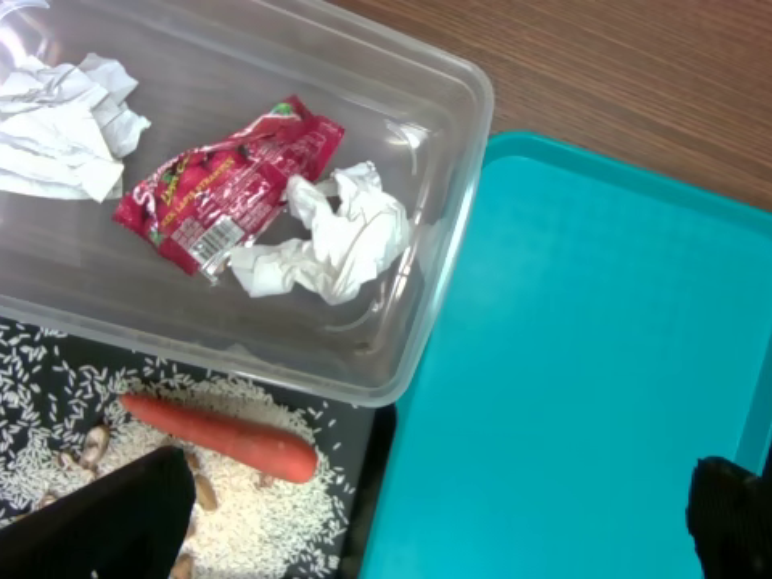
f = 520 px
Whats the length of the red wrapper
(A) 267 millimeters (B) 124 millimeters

(B)

